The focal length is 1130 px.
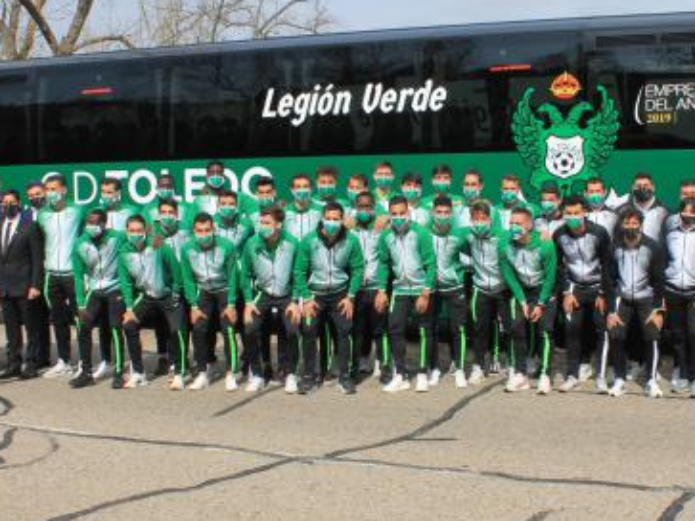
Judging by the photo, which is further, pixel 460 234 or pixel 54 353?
pixel 54 353

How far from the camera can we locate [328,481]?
21.4ft

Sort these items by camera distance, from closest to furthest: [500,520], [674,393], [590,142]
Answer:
1. [500,520]
2. [674,393]
3. [590,142]

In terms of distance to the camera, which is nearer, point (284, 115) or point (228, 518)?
point (228, 518)

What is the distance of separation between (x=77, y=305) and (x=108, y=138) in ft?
12.5

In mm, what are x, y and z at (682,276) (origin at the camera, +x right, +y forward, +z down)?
(2745, 9166, 134)

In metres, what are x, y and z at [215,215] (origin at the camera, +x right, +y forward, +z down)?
(-1.20, 10.38, -0.41)

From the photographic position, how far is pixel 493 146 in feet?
37.5

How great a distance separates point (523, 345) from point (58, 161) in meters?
7.07

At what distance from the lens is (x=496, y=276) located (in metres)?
9.60

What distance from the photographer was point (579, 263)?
9.43m

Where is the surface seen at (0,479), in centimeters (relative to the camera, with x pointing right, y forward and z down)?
(-203, 680, 129)

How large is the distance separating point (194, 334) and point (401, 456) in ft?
11.3

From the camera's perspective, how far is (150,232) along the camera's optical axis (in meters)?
10.2

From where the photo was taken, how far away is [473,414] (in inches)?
332

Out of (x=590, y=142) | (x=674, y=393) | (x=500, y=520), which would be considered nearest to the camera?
(x=500, y=520)

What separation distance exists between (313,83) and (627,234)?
454cm

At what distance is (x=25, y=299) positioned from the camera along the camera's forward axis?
10.7 m

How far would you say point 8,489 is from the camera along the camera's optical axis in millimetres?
6555

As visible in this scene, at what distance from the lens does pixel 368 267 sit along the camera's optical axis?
384 inches

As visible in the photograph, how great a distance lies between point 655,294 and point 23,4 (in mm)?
18666

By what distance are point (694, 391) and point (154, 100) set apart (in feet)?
24.0
